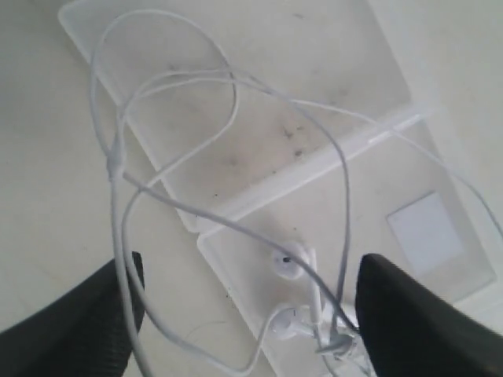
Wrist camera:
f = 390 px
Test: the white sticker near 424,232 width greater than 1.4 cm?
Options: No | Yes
Yes

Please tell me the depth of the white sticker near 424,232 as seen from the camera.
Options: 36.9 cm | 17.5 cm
17.5 cm

